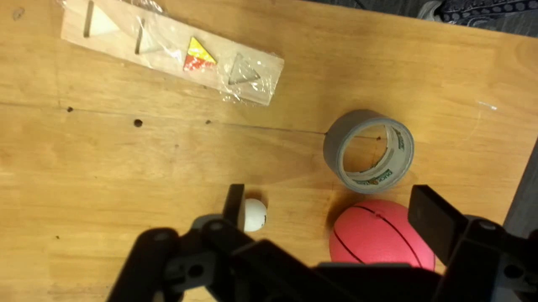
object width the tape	10.2 centimetres.
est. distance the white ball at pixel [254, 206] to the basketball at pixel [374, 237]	13.7 centimetres.
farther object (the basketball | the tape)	The tape.
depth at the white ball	36.7 centimetres.
